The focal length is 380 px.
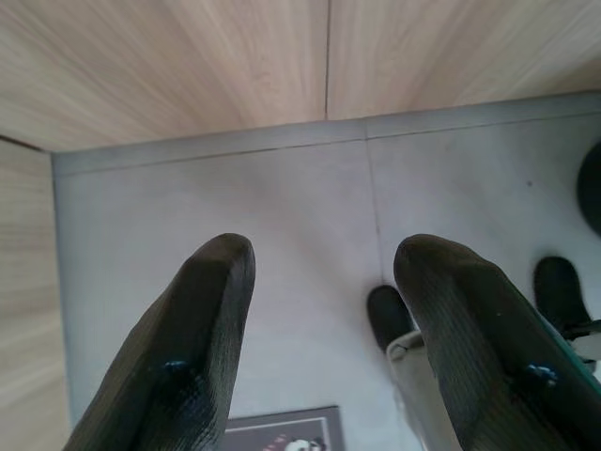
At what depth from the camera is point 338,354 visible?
656 mm

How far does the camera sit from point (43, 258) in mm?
634

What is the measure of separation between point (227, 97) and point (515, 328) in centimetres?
49.7

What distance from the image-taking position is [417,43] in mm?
406

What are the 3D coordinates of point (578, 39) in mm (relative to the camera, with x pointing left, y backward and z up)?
(-324, -436, 216)

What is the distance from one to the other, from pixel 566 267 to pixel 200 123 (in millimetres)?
657

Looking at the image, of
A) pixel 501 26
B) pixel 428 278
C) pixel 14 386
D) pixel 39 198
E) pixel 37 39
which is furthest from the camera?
pixel 39 198

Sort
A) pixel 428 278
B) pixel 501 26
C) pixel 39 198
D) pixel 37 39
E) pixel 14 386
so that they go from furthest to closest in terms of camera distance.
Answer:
pixel 39 198
pixel 14 386
pixel 501 26
pixel 37 39
pixel 428 278

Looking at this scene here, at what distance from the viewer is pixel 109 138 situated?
620mm

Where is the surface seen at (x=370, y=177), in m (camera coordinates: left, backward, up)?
(-0.122, -0.671, 0.085)

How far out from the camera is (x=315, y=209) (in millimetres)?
675

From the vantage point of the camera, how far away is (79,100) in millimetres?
462

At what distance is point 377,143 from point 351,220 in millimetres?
146

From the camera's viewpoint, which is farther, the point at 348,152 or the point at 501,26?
the point at 348,152

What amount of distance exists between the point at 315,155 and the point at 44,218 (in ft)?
1.59

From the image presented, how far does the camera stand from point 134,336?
0.208 ft

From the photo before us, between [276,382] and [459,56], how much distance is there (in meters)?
0.58

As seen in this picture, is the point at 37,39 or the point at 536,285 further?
the point at 536,285

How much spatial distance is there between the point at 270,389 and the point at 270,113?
18.53 inches

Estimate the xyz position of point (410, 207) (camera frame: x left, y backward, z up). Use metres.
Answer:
(-0.193, -0.664, 0.031)

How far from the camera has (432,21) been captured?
1.200ft

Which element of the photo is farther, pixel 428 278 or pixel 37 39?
pixel 37 39

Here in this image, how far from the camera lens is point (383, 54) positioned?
1.391 feet
